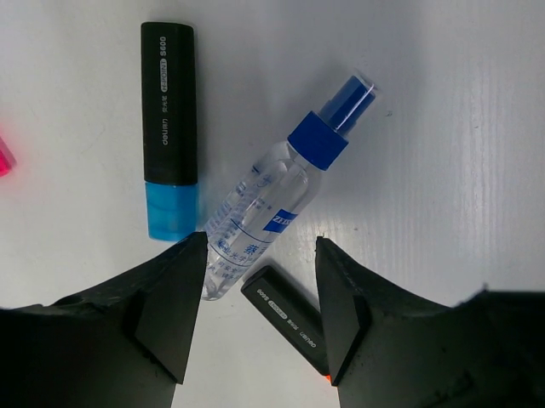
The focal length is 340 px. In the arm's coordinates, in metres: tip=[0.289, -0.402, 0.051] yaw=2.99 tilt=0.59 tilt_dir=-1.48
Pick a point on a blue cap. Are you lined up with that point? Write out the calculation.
Blue cap: at (171, 203)
Going straight down, the gripper lands at: (261, 238)
Gap right in the image ≈ -0.047 m
Gap up in the image ≈ 0.011 m
Image right, in the arm's axes = (cos(yaw), sin(yaw)) = (cos(2.99), sin(2.99)) = (-0.989, 0.151)
Image up, in the arm's axes = (-sin(yaw), cos(yaw)) = (-0.151, -0.989)
Move = gap right × image right + gap up × image up = -0.047 × (-0.989, 0.151) + 0.011 × (-0.151, -0.989) = (0.045, -0.018) m
Target = tip + move = (0.289, -0.402) + (0.045, -0.018) = (0.334, -0.420) m
Length of the move = √(0.045² + (-0.018)²) = 0.048 m
Lined up (within 0.02 m)? 0.048 ≥ 0.02, so no
